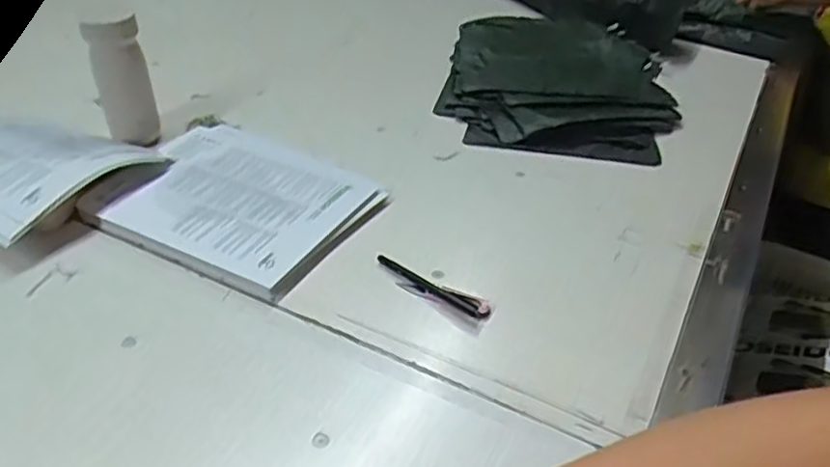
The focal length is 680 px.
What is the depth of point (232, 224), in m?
0.804
